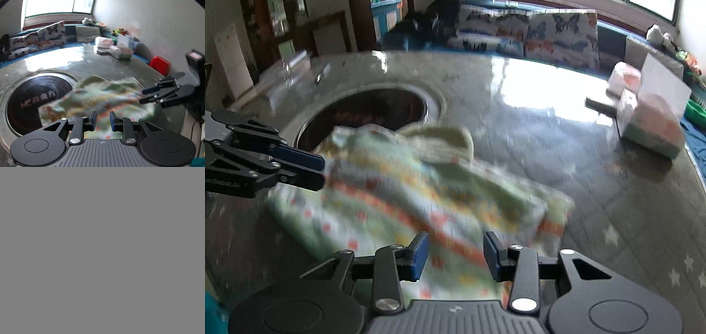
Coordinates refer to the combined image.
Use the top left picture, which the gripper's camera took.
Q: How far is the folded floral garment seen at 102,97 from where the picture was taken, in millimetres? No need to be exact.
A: 235 millimetres
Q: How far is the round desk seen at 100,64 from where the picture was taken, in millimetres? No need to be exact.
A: 423 millimetres
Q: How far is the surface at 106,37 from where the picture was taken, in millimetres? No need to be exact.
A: 2048 millimetres
